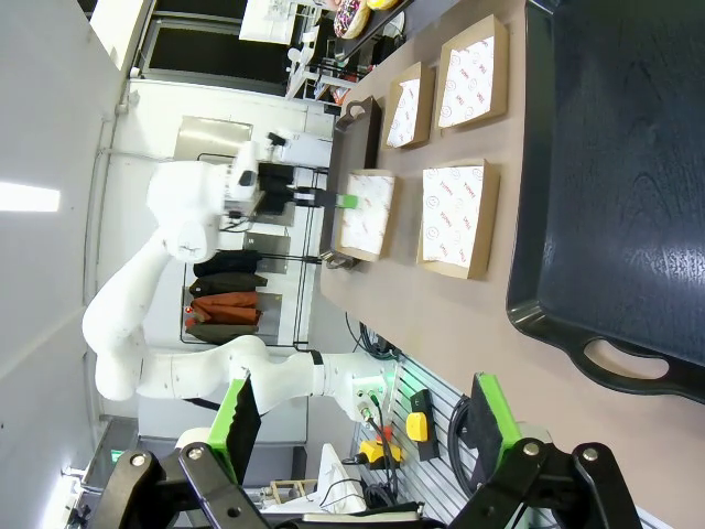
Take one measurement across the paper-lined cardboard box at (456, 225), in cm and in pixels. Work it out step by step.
Physical size ≈ 15.1 cm
Edges: (449, 275), (466, 161)
Size in pixels = √((466 - 449)² + (275 - 161)²) = 115 px
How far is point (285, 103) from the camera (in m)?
4.16
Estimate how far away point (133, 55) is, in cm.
349.4
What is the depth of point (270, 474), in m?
4.55
